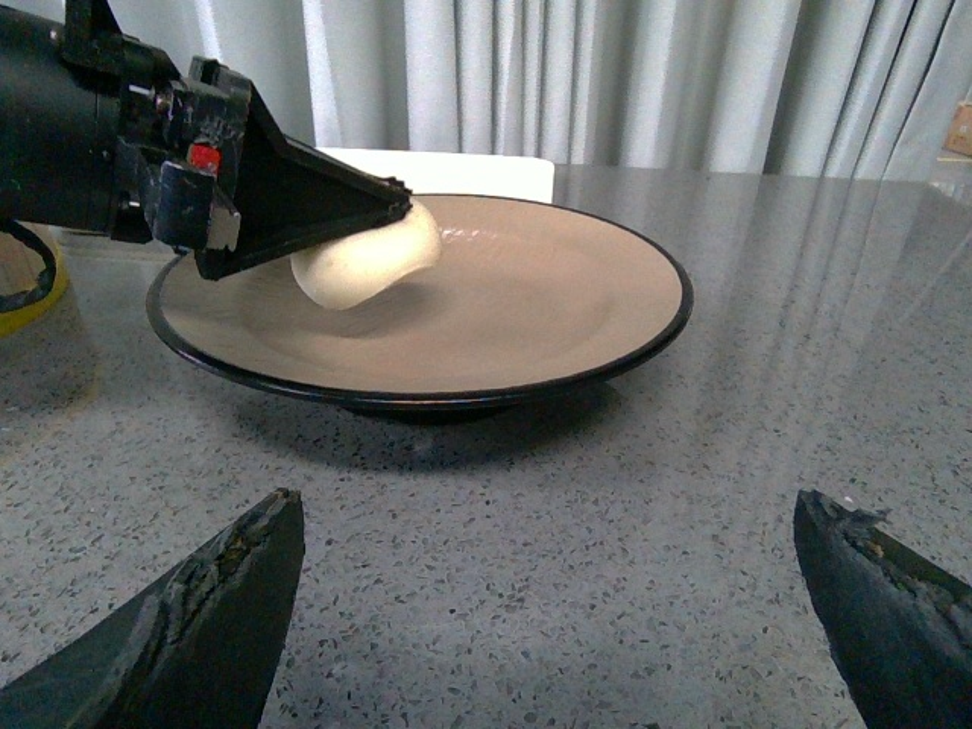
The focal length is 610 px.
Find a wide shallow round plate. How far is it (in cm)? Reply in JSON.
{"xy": [544, 299], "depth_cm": 29.6}
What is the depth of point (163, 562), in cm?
18.1
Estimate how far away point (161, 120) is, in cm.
17.4
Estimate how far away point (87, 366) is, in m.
0.282
